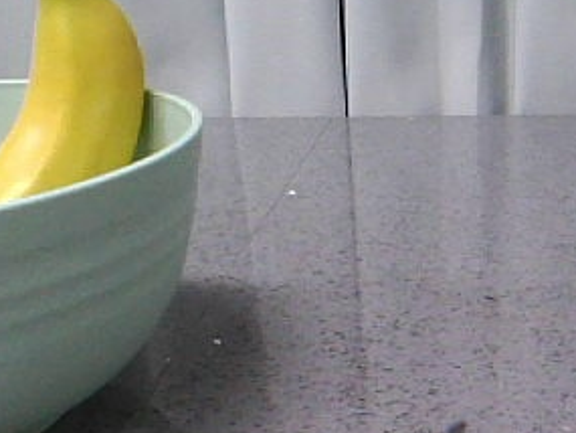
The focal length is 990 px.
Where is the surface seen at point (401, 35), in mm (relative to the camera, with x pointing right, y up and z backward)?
(84, 135, -746)

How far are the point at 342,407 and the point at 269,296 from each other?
0.109 metres

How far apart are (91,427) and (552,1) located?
0.499 metres

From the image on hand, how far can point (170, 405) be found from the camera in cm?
35.4

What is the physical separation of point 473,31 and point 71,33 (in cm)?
42.6

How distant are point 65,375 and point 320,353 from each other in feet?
0.377

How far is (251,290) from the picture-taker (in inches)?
17.80

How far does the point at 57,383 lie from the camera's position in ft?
0.972

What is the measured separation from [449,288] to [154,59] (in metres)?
0.425

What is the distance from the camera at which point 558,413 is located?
0.325 m

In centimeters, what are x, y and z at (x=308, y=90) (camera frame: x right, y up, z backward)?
(1.6, 9.6, -77.2)

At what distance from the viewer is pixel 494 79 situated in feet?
2.453

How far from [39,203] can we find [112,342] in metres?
0.061

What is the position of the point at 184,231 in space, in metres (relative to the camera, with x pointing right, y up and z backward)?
(-0.033, -0.005, -0.332)

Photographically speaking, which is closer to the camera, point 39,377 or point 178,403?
point 39,377

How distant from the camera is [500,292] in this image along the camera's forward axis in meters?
0.427

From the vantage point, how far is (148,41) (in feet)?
2.585

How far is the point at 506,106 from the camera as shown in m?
0.753

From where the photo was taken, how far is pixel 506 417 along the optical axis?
32.5cm
